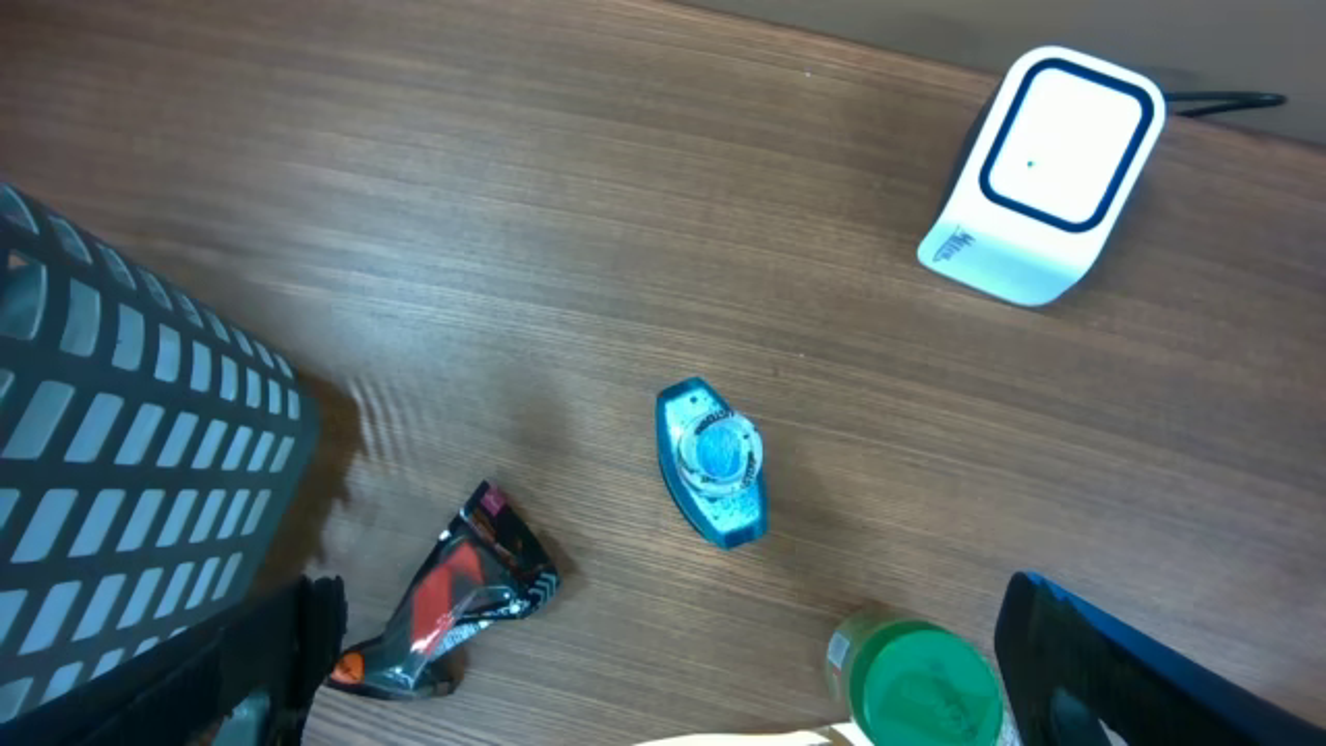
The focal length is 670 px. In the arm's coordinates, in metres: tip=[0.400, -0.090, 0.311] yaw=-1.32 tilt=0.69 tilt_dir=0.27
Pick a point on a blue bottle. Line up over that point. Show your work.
Blue bottle: pixel (711, 446)
Going straight down, the gripper lands at: (668, 554)
Gap right in the image: about 0.016 m
Gap up in the image: about 0.042 m
Image right, in the arm's axes = (cos(yaw), sin(yaw)) = (cos(-1.32), sin(-1.32)) = (0.248, -0.969)
Image up, in the arm's axes = (-sin(yaw), cos(yaw)) = (0.969, 0.248)
Move = gap right * image right + gap up * image up = 0.016 * (0.248, -0.969) + 0.042 * (0.969, 0.248) = (0.045, -0.005) m
Target = tip + move = (0.400, -0.090) + (0.045, -0.005) = (0.445, -0.095) m
Length of the move = sqrt(0.045^2 + (-0.005)^2) = 0.045 m
Lined up before the move (within 0.02 m)? 0.045 >= 0.02, so no
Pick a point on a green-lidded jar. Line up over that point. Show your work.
Green-lidded jar: pixel (908, 674)
Going straight down, the gripper lands at: (668, 554)
Gap right in the image: about 0.114 m
Gap up in the image: about -0.052 m
Image right, in the arm's axes = (cos(yaw), sin(yaw)) = (cos(-1.32), sin(-1.32)) = (0.248, -0.969)
Image up, in the arm's axes = (-sin(yaw), cos(yaw)) = (0.969, 0.248)
Move = gap right * image right + gap up * image up = 0.114 * (0.248, -0.969) + (-0.052) * (0.969, 0.248) = (-0.022, -0.123) m
Target = tip + move = (0.400, -0.090) + (-0.022, -0.123) = (0.378, -0.213) m
Length of the move = sqrt((-0.022)^2 + (-0.123)^2) = 0.125 m
Lined up before the move (within 0.02 m)? 0.125 >= 0.02, so no
